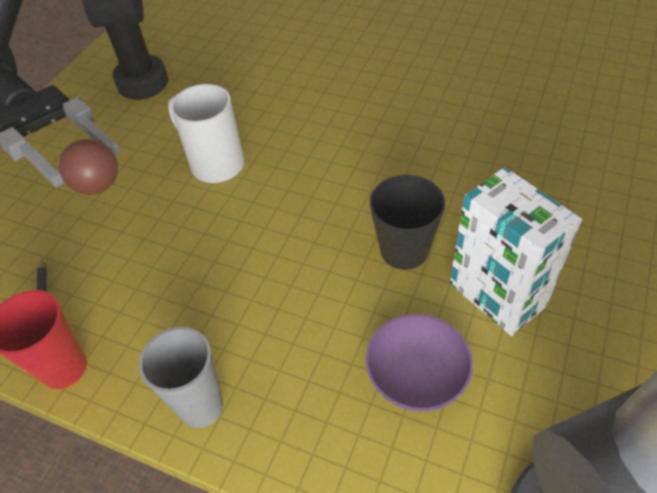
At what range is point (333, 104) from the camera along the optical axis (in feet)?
3.206

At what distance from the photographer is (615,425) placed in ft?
1.278

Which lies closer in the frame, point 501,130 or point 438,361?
point 438,361

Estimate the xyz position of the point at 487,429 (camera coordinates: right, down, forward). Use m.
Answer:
(0.166, 0.191, 0.635)

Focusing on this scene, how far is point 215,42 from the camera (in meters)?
1.106

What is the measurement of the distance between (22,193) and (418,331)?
61.3 centimetres

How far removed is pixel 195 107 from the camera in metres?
0.867

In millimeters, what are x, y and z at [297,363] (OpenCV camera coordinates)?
(-36, 133, 696)

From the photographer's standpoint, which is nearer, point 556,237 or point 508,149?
point 556,237

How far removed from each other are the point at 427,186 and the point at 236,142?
0.951 feet

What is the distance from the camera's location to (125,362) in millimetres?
711

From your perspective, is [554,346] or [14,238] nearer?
[554,346]

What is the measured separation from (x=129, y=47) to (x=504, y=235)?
2.201 feet

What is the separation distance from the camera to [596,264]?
29.70 inches

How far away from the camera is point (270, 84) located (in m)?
1.019

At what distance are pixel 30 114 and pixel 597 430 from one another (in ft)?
2.376

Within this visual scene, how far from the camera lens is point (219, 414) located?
2.164 ft
